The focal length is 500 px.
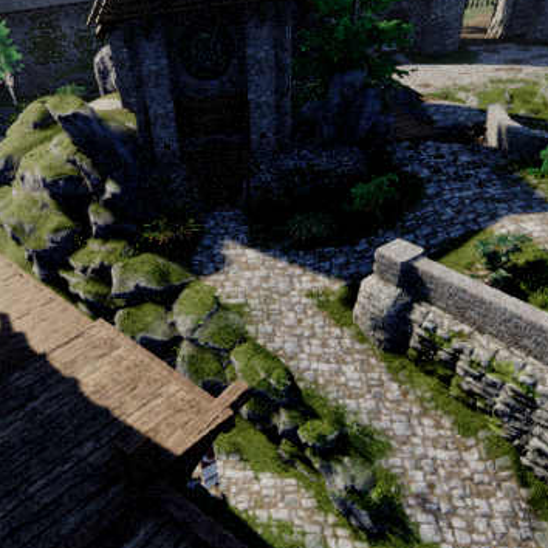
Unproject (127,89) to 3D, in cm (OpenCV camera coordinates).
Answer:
(-893, -1090, 3023)

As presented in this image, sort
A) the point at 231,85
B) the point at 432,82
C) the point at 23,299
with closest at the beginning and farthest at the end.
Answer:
the point at 23,299
the point at 231,85
the point at 432,82

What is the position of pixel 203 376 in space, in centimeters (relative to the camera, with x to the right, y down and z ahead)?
(-233, 339, 1568)

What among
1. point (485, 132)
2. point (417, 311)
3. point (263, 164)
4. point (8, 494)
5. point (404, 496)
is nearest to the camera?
point (8, 494)

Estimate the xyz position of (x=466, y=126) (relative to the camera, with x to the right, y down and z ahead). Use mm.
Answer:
(8159, -6237, 24320)

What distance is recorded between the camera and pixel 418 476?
518 inches

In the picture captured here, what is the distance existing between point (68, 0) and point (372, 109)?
151ft

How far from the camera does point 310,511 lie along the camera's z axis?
1285cm

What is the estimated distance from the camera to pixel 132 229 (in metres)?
19.7

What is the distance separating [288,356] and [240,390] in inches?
280

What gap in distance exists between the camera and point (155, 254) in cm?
1932

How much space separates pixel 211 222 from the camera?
21.0 metres

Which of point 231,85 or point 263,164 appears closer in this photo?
point 231,85

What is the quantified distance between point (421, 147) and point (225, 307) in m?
11.0

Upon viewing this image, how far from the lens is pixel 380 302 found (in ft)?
50.9

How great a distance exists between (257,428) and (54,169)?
13552mm

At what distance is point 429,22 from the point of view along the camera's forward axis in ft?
178

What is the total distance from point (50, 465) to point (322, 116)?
17298 mm

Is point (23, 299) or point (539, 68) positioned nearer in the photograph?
point (23, 299)

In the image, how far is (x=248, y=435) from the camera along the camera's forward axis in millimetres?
14975

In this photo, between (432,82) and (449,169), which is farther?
(432,82)

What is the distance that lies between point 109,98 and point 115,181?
63.4 ft

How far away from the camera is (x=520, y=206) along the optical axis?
58.1ft
